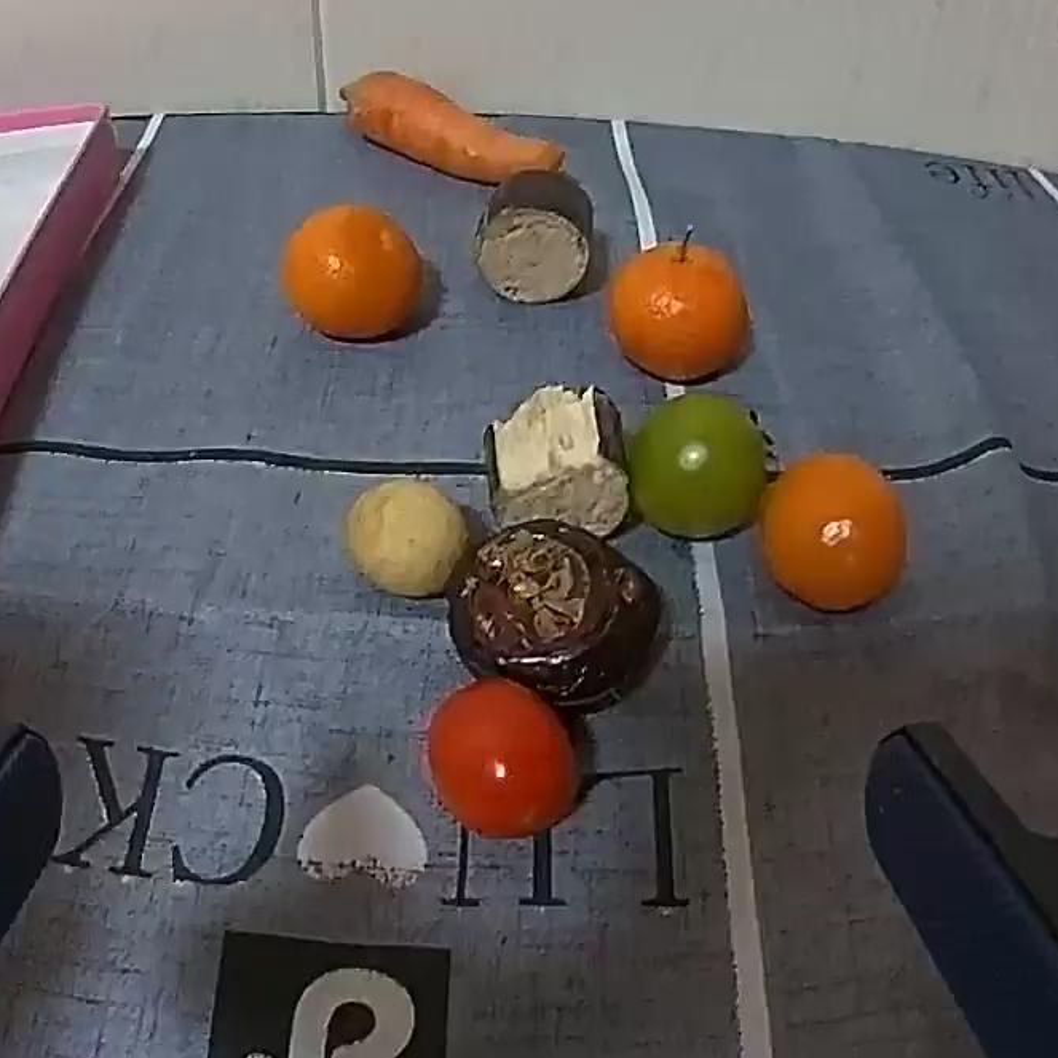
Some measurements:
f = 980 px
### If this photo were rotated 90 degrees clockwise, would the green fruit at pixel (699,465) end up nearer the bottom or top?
Bottom

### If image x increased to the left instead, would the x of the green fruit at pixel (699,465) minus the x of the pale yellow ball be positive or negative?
Negative

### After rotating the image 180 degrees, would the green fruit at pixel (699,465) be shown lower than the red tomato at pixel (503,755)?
Yes

